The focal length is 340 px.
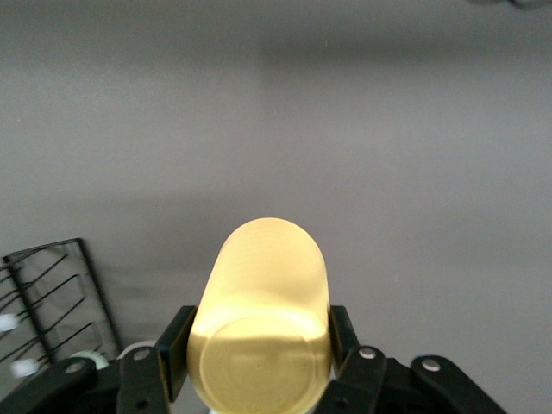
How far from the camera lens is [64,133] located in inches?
18.89

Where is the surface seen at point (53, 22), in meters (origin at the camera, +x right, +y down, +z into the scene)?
(-0.302, -0.249, 0.443)

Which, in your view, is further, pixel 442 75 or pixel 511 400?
pixel 511 400

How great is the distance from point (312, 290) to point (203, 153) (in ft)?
1.20

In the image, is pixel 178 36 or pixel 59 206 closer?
pixel 178 36

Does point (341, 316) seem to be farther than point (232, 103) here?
No

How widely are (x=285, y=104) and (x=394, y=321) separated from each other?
1.241 ft

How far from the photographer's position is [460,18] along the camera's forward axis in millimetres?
423

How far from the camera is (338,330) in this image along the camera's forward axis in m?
0.13

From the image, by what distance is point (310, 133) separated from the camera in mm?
466

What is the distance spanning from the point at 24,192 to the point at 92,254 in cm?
13.6

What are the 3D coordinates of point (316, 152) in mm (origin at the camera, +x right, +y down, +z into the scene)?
(55, -79, 472)

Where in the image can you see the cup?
(263, 319)

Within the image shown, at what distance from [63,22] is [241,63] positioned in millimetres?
244

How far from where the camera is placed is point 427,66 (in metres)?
0.44

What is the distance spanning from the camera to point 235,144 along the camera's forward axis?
47.4 centimetres

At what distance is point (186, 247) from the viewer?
0.52 meters

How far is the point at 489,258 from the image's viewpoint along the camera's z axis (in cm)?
50.3
